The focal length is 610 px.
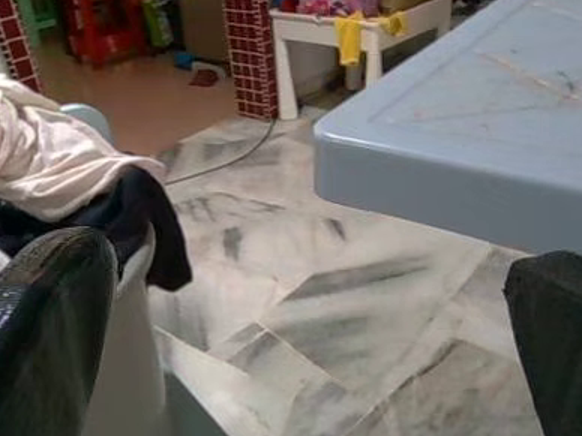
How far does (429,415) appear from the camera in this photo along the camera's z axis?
1.088 meters

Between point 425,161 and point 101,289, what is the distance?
0.252m

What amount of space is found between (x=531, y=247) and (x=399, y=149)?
0.083m

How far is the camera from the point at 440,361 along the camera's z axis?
1199mm

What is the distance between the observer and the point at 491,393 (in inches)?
44.21

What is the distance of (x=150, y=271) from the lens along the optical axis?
60.6 cm

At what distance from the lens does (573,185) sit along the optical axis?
0.277 metres

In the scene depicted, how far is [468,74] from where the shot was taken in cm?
40.7

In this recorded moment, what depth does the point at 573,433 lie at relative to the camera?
80mm

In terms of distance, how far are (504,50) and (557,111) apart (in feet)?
0.374

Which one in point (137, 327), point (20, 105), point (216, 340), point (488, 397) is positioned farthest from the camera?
point (216, 340)

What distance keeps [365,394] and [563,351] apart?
43.87 inches

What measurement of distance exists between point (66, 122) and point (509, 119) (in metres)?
0.505

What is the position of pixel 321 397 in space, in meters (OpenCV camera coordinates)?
(0.058, 0.346, 1.146)

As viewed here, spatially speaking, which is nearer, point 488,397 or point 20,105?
point 20,105

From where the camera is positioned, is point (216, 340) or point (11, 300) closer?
point (11, 300)

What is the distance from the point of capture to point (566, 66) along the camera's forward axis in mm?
404

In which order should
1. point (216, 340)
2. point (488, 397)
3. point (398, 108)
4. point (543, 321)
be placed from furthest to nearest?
point (216, 340)
point (488, 397)
point (398, 108)
point (543, 321)

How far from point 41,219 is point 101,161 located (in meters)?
0.082

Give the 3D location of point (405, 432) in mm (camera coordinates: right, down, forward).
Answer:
(203, 382, 1064)

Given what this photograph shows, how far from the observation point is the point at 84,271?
8.3cm

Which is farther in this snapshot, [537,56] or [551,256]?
[537,56]

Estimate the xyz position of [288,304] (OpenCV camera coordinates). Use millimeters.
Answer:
(-6, 203, 1386)
